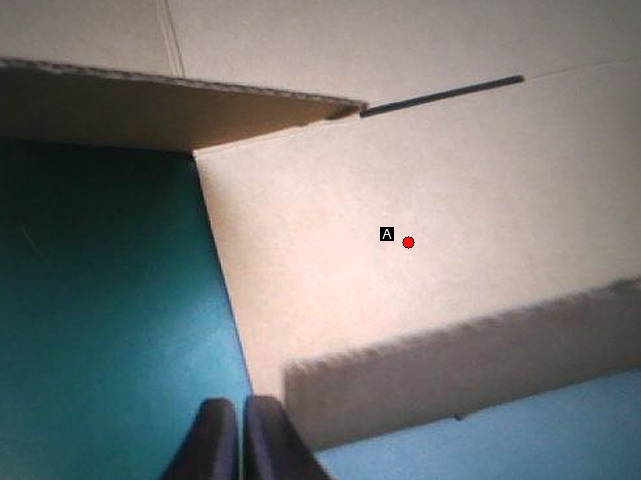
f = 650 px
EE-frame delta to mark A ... Right: 57 millimetres; up: 6 millimetres; forward: 103 millimetres
